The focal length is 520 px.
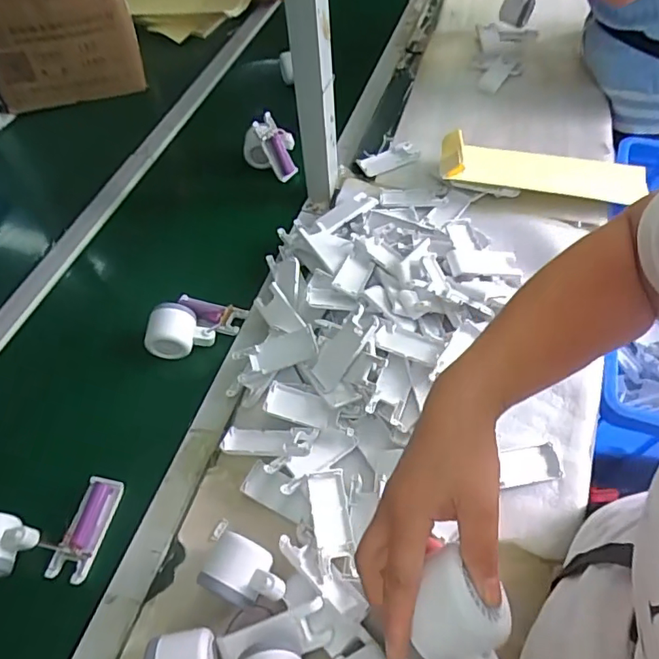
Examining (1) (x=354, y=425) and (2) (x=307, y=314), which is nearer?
(1) (x=354, y=425)

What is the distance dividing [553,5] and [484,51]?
23.6cm

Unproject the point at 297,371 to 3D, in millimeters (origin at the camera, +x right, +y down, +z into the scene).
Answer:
(-39, 50, 625)

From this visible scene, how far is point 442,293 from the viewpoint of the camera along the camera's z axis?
0.634m

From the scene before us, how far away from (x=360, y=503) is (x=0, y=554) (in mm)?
358

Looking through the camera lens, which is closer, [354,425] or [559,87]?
[354,425]

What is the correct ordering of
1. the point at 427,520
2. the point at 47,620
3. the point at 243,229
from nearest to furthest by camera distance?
1. the point at 427,520
2. the point at 47,620
3. the point at 243,229

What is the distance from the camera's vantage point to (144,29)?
3.660 ft

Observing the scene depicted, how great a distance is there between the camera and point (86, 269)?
2.878 ft

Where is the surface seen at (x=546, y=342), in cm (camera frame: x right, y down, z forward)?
(14.5, 0.9, 34.9)

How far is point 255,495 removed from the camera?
56.0 centimetres

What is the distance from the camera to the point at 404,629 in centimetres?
28.9

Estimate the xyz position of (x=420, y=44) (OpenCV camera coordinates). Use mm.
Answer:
(191, -595, 1093)

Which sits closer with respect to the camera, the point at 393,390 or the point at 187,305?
the point at 393,390

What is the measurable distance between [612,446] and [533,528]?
248 mm

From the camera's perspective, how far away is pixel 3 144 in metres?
1.007

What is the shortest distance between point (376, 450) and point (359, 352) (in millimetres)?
111

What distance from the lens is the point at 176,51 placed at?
3.792ft

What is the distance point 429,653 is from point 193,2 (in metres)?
1.225

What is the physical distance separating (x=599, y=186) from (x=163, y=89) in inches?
38.48

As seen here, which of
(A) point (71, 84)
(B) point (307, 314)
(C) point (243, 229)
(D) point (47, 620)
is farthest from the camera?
(A) point (71, 84)

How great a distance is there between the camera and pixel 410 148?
2.881 ft

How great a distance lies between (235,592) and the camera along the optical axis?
0.472 m
